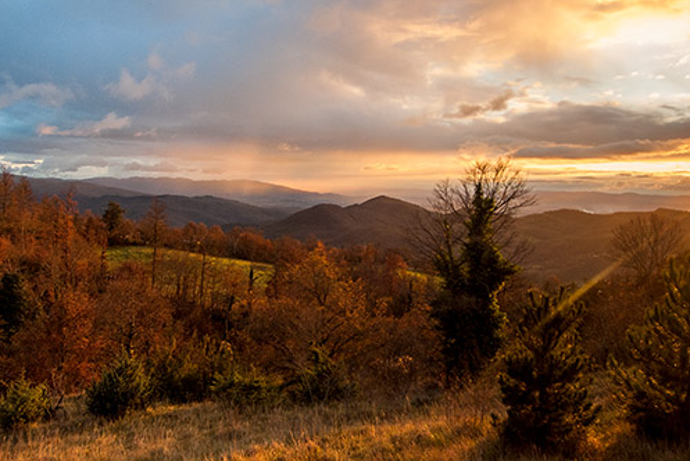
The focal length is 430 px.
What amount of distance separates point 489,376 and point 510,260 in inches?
209

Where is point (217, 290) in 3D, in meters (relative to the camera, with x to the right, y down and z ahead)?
(-18.39, 8.62, 65.69)

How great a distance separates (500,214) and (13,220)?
59.7m

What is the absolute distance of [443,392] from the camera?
16350mm

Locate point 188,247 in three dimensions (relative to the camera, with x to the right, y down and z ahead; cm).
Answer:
(-2837, 287, 8186)

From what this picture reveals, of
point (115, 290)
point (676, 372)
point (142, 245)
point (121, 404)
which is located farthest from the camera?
point (142, 245)

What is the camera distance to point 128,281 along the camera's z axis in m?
51.0

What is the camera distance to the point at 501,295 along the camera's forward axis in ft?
75.4

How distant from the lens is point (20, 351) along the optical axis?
36910 mm

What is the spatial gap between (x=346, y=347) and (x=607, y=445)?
3104 cm

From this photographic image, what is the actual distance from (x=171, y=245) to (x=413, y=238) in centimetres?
6690

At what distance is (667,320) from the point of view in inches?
332

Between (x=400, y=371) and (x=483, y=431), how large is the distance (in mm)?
12005

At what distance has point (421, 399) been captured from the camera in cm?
1529

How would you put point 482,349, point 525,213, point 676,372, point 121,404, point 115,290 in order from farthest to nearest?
point 115,290 → point 525,213 → point 482,349 → point 121,404 → point 676,372

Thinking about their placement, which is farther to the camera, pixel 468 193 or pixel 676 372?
pixel 468 193

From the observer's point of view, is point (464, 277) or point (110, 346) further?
point (110, 346)

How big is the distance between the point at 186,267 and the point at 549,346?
66371 millimetres

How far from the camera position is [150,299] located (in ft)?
157

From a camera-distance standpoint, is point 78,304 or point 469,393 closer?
point 469,393

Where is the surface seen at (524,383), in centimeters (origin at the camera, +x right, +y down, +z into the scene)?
(347, 291, 824)

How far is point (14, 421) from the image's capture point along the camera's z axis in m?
12.1

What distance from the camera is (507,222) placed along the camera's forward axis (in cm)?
2182
